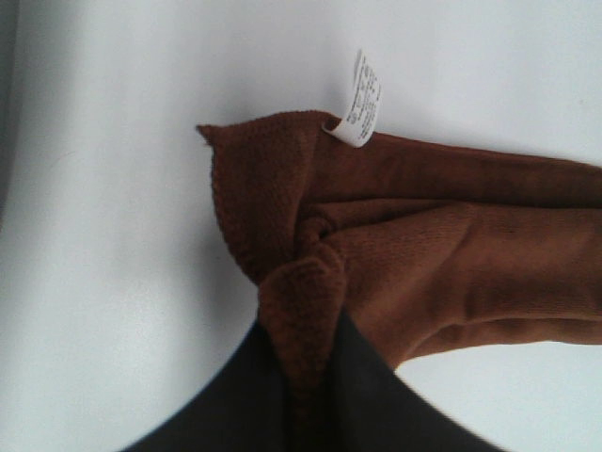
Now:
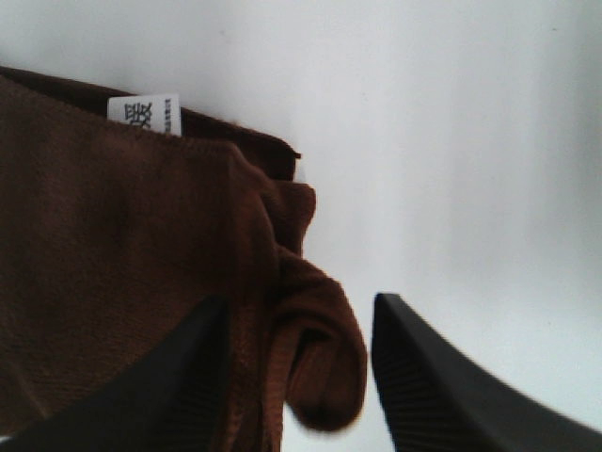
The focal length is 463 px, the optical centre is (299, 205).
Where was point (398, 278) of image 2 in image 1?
out of view
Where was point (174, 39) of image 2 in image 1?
[542, 109]
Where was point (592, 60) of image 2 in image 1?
out of view
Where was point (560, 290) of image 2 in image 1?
out of view
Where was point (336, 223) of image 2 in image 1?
out of view
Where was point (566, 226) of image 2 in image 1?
out of view
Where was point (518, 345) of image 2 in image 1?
out of view
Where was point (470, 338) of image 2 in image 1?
out of view
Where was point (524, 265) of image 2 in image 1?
out of view
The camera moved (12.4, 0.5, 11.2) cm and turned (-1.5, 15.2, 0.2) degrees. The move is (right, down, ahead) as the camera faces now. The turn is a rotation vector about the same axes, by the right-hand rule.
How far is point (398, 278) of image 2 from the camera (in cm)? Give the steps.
Match in image 1: out of view, so can't triangulate
Depth by eye ≈ 27.0 cm
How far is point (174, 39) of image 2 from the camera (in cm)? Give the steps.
Match in image 1: (542, 109)
Lens distortion: small
Without the rotation = (542, 109) rotated by (1.5, -15.2, -0.2) degrees = (402, 105)
Disparity in x = 402 − 174 = 228 px
Pixels from centre = 402 − 299 = 103 px
Depth = (focal length × move right − pixels from centre × move ahead) / disparity = (463 × 12.4 − 103 × 11.2) / 228 = (5741.2 − 1153.6) / 228 = 4587.6 / 228 = 20.1 cm
